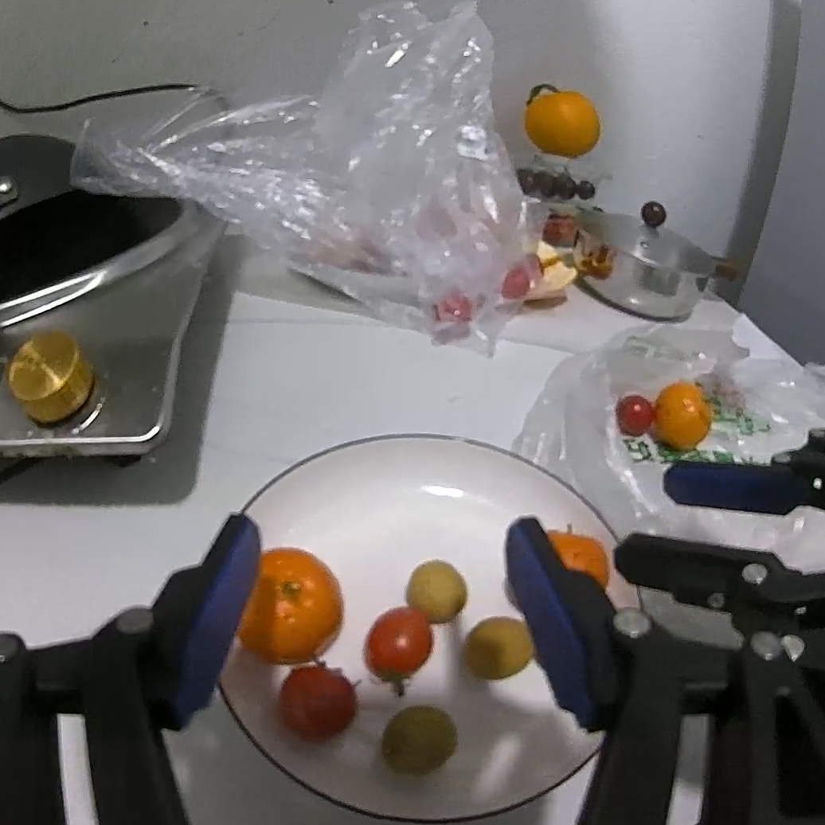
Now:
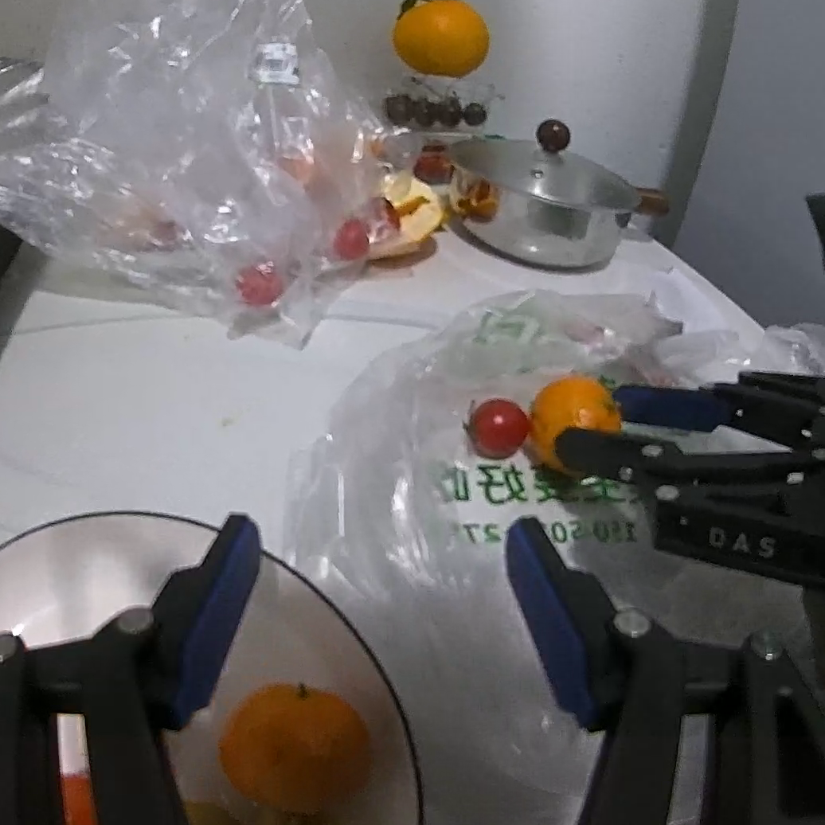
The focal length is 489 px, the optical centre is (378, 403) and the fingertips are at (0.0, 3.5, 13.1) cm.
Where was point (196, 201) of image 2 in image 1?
[417, 239]
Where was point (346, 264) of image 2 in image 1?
[511, 302]
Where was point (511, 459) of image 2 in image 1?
[641, 436]
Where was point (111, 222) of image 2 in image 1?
[329, 243]
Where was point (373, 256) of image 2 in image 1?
[529, 297]
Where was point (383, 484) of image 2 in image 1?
[579, 439]
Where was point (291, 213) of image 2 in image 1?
[487, 258]
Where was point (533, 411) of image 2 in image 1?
[657, 403]
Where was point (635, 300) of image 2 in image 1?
[720, 334]
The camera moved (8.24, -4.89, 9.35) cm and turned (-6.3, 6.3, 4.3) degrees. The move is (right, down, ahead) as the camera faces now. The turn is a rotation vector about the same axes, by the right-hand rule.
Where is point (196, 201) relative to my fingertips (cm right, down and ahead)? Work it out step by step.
Same point in image 1: (417, 239)
Lens distortion: too large to triangulate
Depth by eye: about 24.4 cm
Right of the camera: about -10.3 cm
Down from the camera: about -11.4 cm
From the fingertips = (right, down, depth) - fingertips = (-10.3, -11.4, 24.4) - (0.0, 3.5, 13.1) = (-10.3, -14.9, 11.3) cm
Between the fingers? no
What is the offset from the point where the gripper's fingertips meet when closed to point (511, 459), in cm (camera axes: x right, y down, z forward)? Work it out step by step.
Same point in image 1: (641, 436)
Lens distortion: noticeable, but triangulation still works here
Without the rotation = (641, 436) rotated by (6.3, -6.3, -4.3) degrees = (575, 365)
Disparity in y = 365 - 459 = -94 px
Pixels from centre = 365 - 403 = -38 px
Depth = (focal length * move down - pixels from centre * move ahead) / disparity = (489 * (-4.89) - (-38) * 9.35) / (-94) = (-2391.21 - (-355.3)) / (-94) = -2035.91 / (-94) = 21.7 cm
Right of the camera: about 6.1 cm
Down from the camera: about 2.5 cm
From the fingertips = (right, down, depth) - fingertips = (6.1, 2.5, 21.7) - (0.0, 3.5, 13.1) = (6.1, -1.0, 8.6) cm
Between the fingers? no
